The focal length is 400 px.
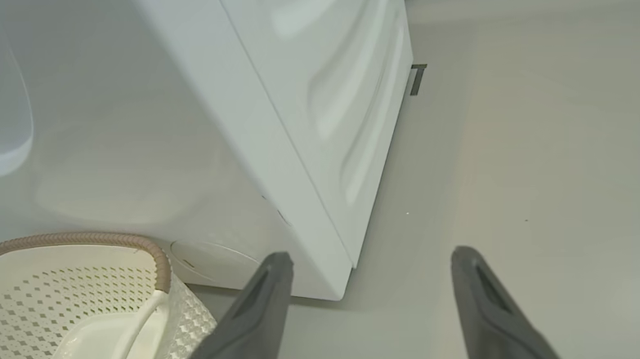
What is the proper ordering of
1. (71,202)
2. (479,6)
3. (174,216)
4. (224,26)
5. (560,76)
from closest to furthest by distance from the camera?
1. (224,26)
2. (174,216)
3. (71,202)
4. (560,76)
5. (479,6)

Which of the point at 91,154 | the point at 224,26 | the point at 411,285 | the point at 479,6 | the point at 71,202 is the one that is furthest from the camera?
the point at 479,6

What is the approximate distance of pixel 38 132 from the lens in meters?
0.305

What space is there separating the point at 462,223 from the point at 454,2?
21.20 inches

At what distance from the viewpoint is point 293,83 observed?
1.034ft

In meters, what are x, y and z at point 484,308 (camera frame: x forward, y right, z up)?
(0.082, 0.036, -0.028)

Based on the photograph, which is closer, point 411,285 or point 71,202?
point 71,202

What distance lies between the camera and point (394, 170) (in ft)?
1.806

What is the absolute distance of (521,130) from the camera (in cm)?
52.7

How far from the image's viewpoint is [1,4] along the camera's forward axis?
8.43 inches

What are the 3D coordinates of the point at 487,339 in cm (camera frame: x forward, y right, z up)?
(7.8, 3.5, -3.3)

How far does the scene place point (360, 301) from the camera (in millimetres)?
438

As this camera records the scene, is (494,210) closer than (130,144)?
No

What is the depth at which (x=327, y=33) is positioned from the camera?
365 mm

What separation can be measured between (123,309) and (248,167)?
1.176 ft

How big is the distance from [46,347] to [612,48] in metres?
0.897

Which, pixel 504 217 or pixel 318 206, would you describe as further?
pixel 504 217

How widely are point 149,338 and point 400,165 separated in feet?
1.189

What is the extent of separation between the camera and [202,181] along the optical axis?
295mm

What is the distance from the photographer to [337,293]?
40.3cm

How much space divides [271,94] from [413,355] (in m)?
0.279

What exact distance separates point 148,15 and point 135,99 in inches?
2.36

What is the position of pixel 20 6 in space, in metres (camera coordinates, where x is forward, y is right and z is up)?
(0.212, -0.141, 0.082)
